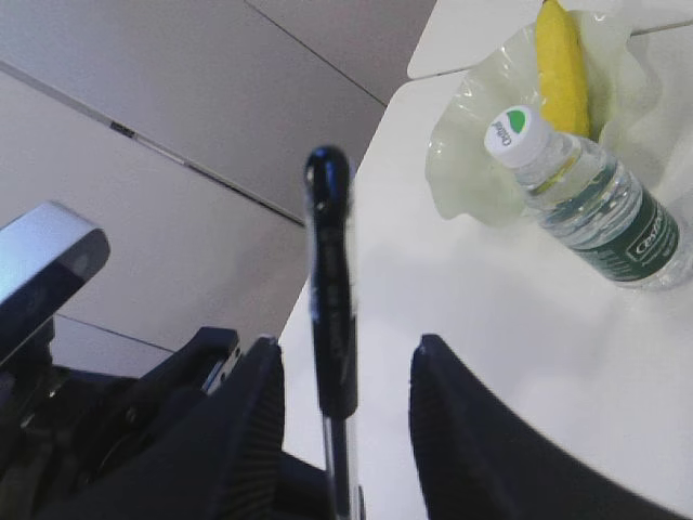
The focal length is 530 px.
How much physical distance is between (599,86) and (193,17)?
3.175 feet

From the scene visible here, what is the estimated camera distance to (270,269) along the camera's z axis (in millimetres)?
1378

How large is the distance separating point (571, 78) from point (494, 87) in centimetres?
10.0

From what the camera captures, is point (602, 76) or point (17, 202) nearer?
point (602, 76)

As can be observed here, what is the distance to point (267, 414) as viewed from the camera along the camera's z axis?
0.324ft

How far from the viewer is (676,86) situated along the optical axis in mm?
441

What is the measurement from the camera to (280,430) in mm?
112

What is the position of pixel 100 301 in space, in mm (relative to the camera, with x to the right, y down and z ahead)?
(-563, 141, 1213)

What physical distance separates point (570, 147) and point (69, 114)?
1.059 metres

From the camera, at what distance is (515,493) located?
63 mm

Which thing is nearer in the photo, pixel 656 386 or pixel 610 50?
pixel 656 386

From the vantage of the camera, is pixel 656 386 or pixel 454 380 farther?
pixel 656 386

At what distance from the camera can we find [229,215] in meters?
1.292

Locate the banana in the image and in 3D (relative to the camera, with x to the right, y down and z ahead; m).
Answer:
(563,66), at (0.193, -0.155, 0.480)

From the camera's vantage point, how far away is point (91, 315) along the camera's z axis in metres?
1.213

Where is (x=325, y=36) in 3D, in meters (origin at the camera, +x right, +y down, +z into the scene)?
(-0.059, -0.524, 1.375)

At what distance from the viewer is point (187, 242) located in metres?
1.262

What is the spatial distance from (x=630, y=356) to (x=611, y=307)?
41mm
